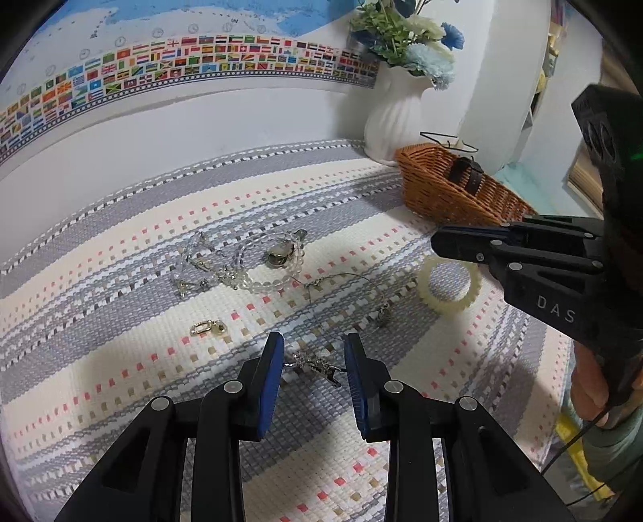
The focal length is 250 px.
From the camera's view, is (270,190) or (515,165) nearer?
(270,190)

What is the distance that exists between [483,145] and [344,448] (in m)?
0.97

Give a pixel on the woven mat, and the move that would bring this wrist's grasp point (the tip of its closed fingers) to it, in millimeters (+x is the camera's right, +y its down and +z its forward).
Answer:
(121,385), offset (-125, 37, -21)

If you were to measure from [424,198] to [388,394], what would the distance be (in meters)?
0.24

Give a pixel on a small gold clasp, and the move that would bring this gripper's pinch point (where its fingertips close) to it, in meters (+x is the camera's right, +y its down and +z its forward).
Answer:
[206, 327], offset (-0.073, 0.001, 0.021)

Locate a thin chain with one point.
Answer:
[345,297]

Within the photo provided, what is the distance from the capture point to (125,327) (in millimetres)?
136

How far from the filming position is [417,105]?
11.98 inches

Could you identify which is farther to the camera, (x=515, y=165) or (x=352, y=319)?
(x=515, y=165)

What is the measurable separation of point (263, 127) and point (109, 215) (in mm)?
232

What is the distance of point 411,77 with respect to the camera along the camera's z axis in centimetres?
25.9

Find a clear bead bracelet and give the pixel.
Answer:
(261, 265)

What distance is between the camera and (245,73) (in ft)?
0.73

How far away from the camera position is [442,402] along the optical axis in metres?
0.07

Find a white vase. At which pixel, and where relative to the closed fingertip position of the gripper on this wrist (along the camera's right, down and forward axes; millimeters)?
(396,116), offset (124, -279, 182)

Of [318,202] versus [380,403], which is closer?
[380,403]

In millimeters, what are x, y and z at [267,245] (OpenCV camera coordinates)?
(-42, -25, 211)

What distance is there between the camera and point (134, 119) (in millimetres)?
174

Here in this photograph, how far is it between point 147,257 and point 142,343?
0.08 meters

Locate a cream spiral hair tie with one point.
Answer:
(449, 285)

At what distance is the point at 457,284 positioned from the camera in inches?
8.56

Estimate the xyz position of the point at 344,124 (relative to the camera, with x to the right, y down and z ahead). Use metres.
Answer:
(0.050, -0.270, 0.387)

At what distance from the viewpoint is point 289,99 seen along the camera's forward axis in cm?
29.0
